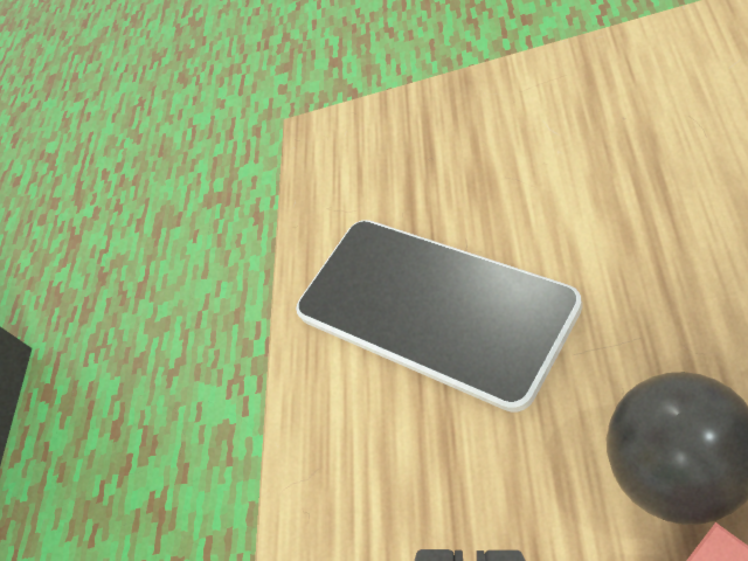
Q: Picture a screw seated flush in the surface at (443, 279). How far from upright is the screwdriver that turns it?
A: Approx. 0°
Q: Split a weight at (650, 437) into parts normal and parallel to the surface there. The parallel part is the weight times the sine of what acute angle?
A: Approx. 25°
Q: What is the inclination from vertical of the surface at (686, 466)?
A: Approx. 54°
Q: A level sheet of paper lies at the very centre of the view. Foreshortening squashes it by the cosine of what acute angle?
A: Approx. 40°
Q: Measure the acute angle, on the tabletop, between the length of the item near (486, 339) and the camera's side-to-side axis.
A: Approx. 34°
